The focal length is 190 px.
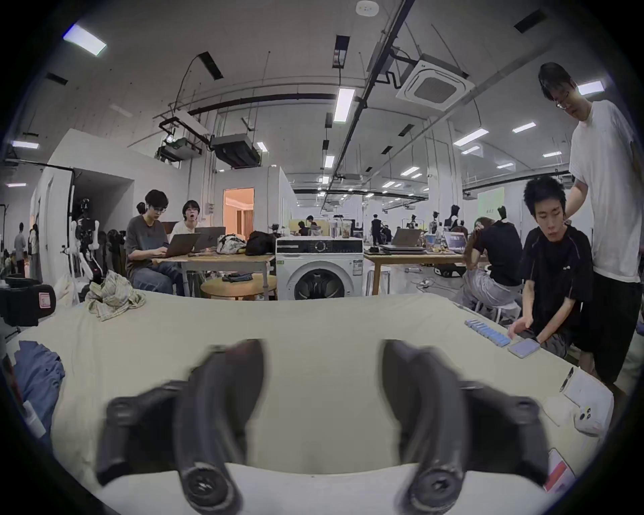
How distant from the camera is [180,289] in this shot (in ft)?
4.544

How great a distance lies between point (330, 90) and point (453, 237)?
3.988 metres

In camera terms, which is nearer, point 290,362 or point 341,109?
point 290,362

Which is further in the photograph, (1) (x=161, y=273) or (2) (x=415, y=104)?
(2) (x=415, y=104)

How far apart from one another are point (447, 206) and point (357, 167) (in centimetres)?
416.7

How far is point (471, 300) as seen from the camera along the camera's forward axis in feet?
3.786

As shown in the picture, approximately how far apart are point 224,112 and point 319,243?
251.32 inches

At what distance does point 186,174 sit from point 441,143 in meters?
8.398

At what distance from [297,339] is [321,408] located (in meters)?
0.271

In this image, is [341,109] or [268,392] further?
[341,109]

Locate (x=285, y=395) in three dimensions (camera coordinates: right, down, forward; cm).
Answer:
(-7.2, 27.5, 31.3)

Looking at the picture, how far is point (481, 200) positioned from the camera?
365.2 centimetres

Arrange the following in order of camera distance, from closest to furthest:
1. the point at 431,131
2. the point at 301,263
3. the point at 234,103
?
the point at 301,263 < the point at 234,103 < the point at 431,131

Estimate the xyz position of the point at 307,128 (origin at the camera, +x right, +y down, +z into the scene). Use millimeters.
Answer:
(-545, -4751, 5991)

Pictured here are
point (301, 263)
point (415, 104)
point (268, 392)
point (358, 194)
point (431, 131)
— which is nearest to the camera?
point (268, 392)

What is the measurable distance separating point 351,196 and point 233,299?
701.7 cm

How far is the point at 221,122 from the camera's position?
4.614 metres

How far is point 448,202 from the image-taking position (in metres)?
5.126

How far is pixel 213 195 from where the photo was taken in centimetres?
546.3

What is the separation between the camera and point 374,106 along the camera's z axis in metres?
4.630

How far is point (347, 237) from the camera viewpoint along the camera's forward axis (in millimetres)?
1353

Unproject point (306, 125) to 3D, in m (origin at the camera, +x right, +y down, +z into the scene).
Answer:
(-0.577, -4.829, 5.877)

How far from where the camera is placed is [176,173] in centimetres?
441.5
